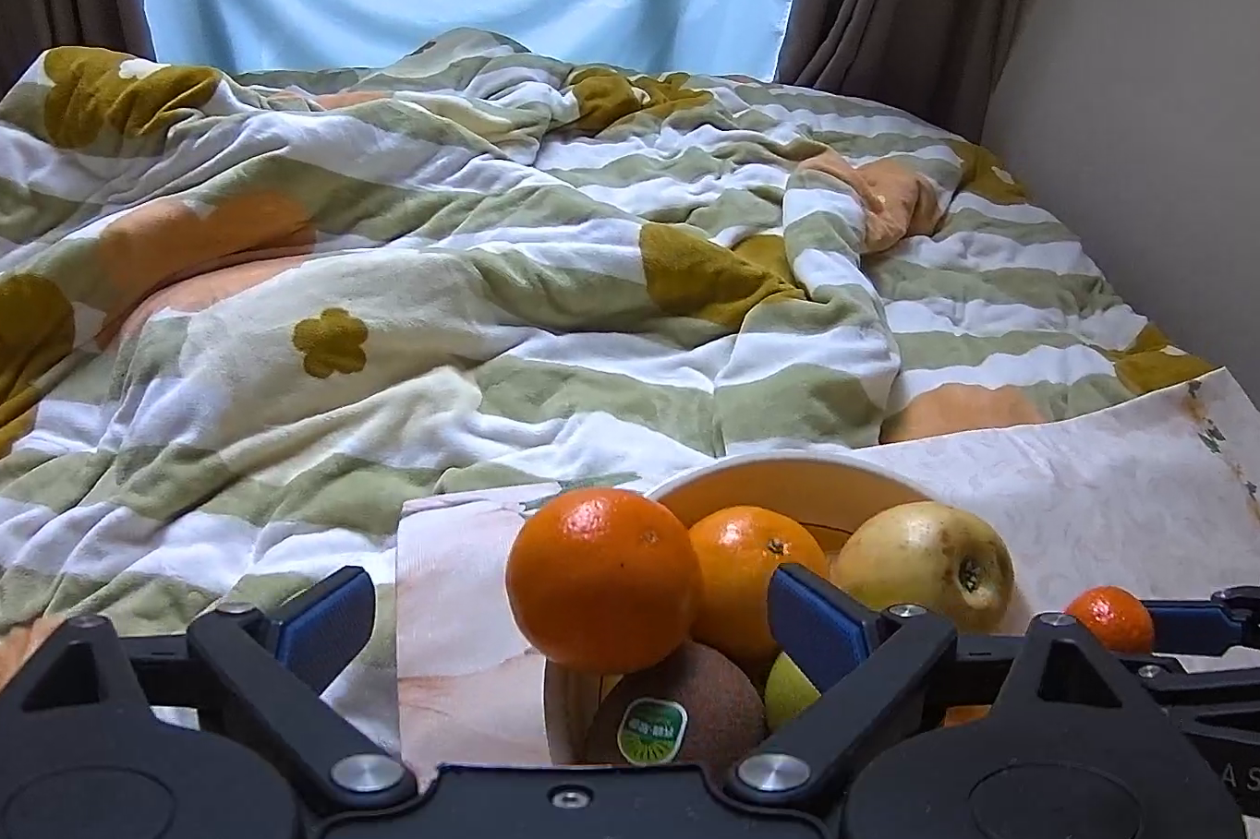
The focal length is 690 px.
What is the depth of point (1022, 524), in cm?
28.5
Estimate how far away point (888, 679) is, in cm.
7.7
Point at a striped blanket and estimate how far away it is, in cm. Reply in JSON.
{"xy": [202, 320], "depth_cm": 54.5}
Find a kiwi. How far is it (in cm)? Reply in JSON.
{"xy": [690, 708], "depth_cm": 17.9}
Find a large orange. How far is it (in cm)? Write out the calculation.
Location: (603, 566)
Opposite edges: (506, 581), (698, 581)
Size in pixels = 698 - 506 = 192 px
Actual size ≈ 5.4 cm
Distance = focal length × actual size / size in pixels = 690 × 5.4 / 192 = 19.4 cm
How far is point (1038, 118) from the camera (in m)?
1.00
